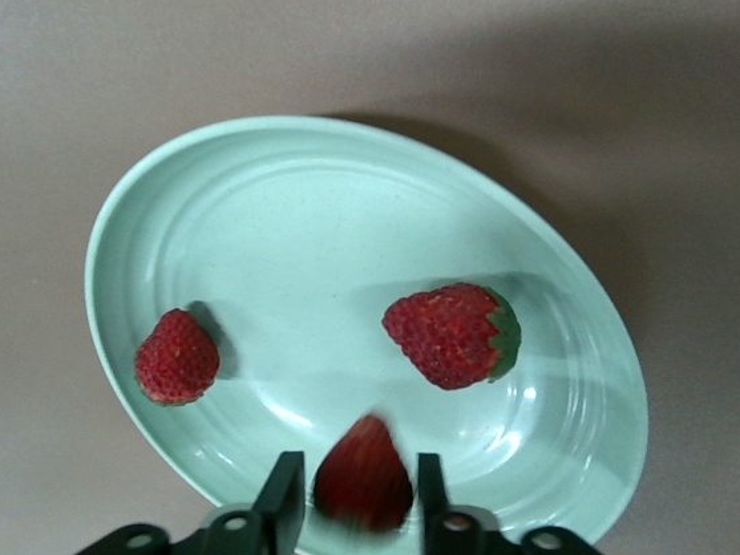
Which is nearer to the camera, would you say: the plate near (x=294, y=202) or the point at (x=498, y=171)?
=> the point at (x=498, y=171)
Which is nearer to the camera, would you say: the point at (x=397, y=550) or the point at (x=96, y=114)?
=> the point at (x=96, y=114)
Which is nearer to the camera, would you say: the point at (x=578, y=310) or the point at (x=121, y=335)?
=> the point at (x=578, y=310)
I want to know how far the point at (x=209, y=365) is from the camera. In millimetres, please.
=> approximately 201 millimetres
